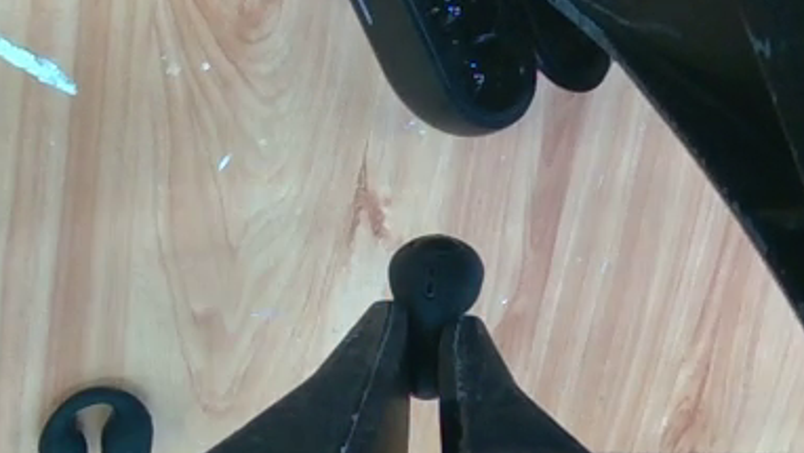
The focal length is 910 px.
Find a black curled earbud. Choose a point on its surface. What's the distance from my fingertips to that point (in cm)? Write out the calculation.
Where the fingertips would meet: pixel (424, 328), depth ~ 14.9 cm
Black curled earbud: pixel (125, 443), depth ~ 22.8 cm
Ahead = object depth - fingertip depth = 22.8 - 14.9 = 7.9 cm
Right of the fingertips ~ -7.9 cm
Down from the fingertips ~ 3.9 cm
Distance = sqrt(ahead**2 + right**2 + down**2) = sqrt(7.9**2 + (-7.9)**2 + 3.9**2) = 11.8 cm
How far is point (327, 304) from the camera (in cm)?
25.8
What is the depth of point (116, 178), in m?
0.21
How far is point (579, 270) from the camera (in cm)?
30.5
